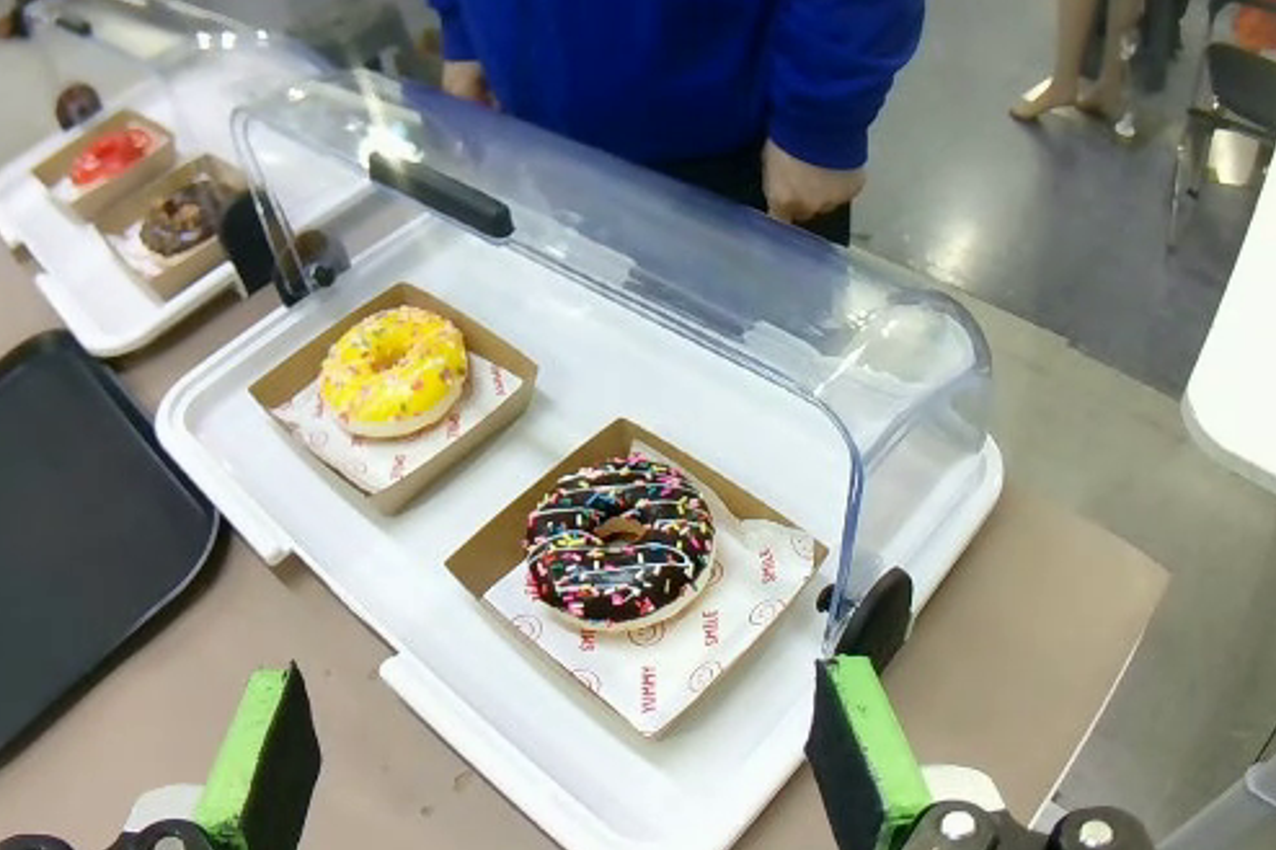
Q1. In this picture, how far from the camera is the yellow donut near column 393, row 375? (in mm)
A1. 545

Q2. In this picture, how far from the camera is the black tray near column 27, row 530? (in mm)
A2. 536

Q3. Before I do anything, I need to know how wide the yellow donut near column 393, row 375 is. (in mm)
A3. 89

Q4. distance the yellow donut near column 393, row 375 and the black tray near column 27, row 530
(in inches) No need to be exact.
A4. 11

